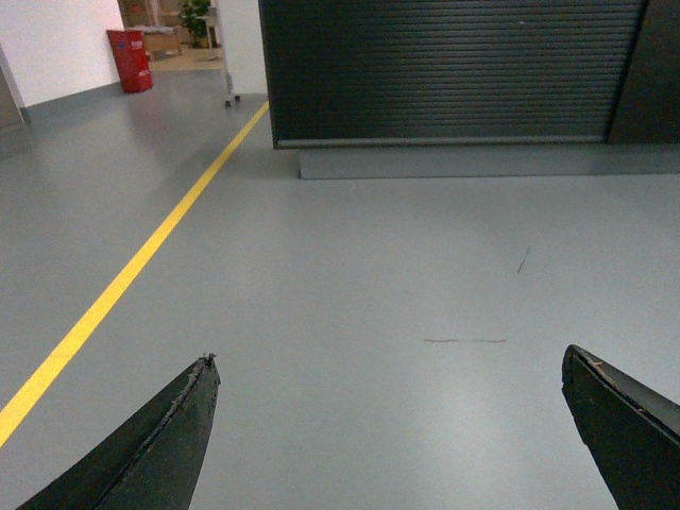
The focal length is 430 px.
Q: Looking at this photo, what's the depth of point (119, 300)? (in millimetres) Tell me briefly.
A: The estimated depth of point (119, 300) from the camera is 1113 millimetres.
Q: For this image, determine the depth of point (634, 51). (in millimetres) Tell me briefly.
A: The range from the camera to point (634, 51) is 1568 millimetres.
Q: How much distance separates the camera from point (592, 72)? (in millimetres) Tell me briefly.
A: Along the camera's viewing axis, point (592, 72) is 1615 millimetres out.
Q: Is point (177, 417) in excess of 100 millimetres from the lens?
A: no
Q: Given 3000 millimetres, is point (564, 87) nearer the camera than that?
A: yes
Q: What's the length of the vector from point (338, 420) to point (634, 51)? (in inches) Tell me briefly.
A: Measured point to point, point (338, 420) and point (634, 51) are 67.5 inches apart.
